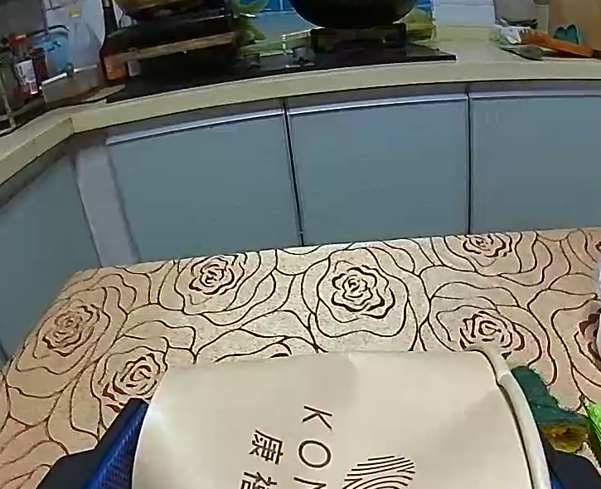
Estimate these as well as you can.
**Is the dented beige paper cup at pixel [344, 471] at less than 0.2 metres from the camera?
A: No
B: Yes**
B: Yes

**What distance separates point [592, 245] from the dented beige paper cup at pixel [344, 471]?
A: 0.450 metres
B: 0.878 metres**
A: 0.450 metres

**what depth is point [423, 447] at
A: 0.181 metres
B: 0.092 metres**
B: 0.092 metres

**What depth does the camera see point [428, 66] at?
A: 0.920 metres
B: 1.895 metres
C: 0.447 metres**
A: 0.920 metres

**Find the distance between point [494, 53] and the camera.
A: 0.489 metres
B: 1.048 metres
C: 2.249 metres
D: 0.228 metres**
B: 1.048 metres

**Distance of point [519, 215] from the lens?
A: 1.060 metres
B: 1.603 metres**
A: 1.060 metres

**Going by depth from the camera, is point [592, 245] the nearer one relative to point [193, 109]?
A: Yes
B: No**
A: Yes

